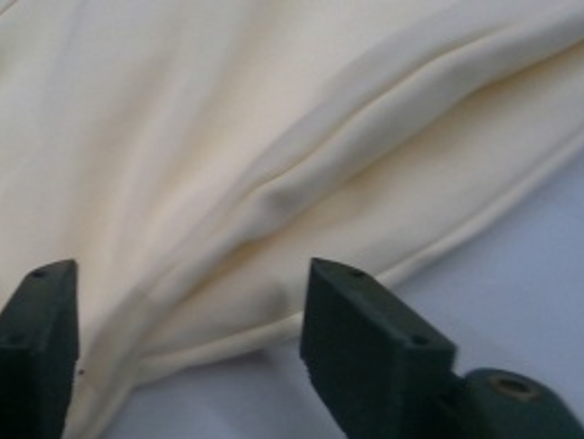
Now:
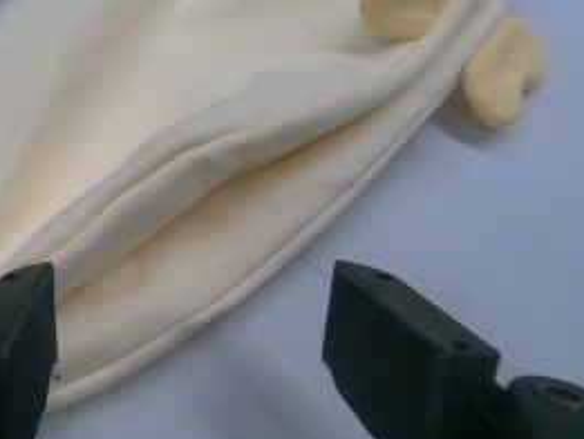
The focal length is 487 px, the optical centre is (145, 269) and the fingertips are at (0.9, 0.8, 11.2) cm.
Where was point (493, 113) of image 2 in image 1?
out of view
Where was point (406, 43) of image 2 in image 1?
out of view
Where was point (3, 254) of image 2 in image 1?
[204, 173]
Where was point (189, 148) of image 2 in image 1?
[438, 55]
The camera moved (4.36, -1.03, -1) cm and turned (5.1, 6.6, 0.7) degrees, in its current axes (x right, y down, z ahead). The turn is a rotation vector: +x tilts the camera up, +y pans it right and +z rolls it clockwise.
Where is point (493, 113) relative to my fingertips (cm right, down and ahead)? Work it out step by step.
Same point in image 1: out of view, so can't triangulate
Depth by eye ≈ 15.8 cm
Right of the camera = (x - centre x) × depth / focal length = (493 - 145) × 15.8 / 487 = 11.3 cm
Down from the camera = (y - centre y) × depth / focal length = (113 - 269) × 15.8 / 487 = -5.1 cm
Offset = (right, down, depth) - fingertips = (11.3, -5.1, 15.8) - (0.9, 0.8, 11.2) = (10.4, -5.9, 4.6) cm
Between the fingers? no
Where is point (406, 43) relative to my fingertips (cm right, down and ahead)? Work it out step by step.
Same point in image 1: out of view, so can't triangulate
Depth by eye ≈ 16.2 cm
Right of the camera = (x - centre x) × depth / focal length = (406 - 145) × 16.2 / 487 = 8.7 cm
Down from the camera = (y - centre y) × depth / focal length = (43 - 269) × 16.2 / 487 = -7.5 cm
Offset = (right, down, depth) - fingertips = (8.7, -7.5, 16.2) - (0.9, 0.8, 11.2) = (7.8, -8.3, 5.0) cm
Between the fingers? no
